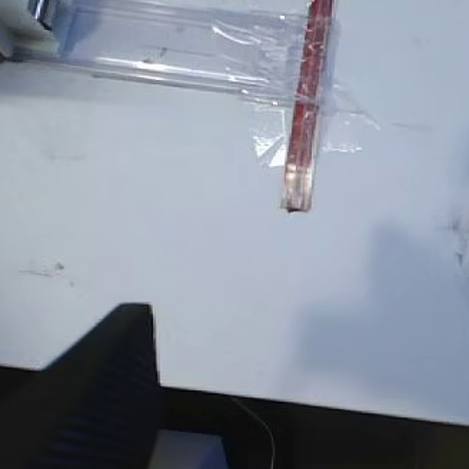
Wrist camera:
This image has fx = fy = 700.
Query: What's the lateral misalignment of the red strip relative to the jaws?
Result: Left by 0.5 cm.
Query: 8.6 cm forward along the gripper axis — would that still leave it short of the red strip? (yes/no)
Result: Yes.
